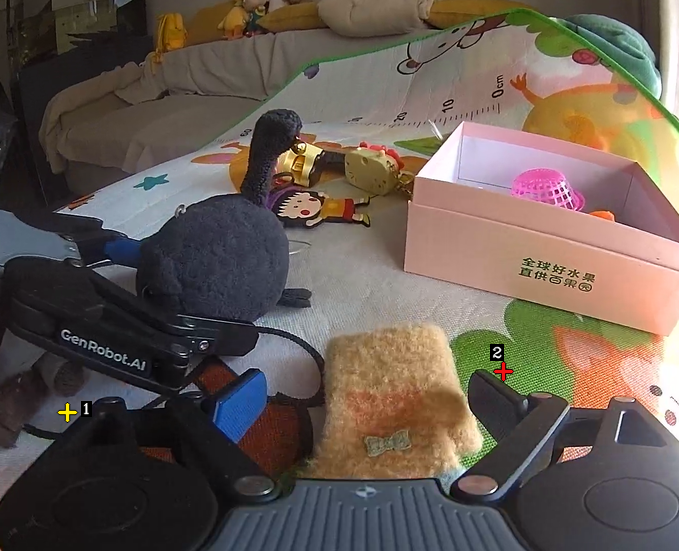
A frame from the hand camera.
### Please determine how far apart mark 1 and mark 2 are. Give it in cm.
Around 23.6 cm.

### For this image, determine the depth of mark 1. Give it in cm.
Around 15.6 cm.

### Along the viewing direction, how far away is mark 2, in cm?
Around 18.0 cm.

